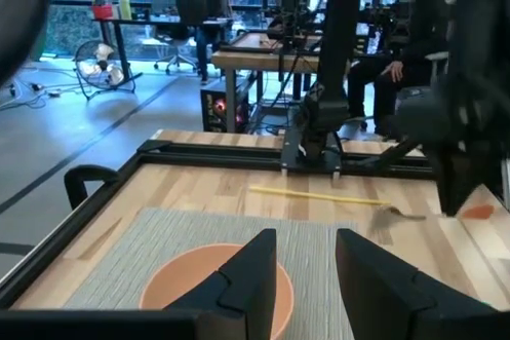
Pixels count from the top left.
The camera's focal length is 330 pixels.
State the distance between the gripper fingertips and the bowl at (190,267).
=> 29.5 cm
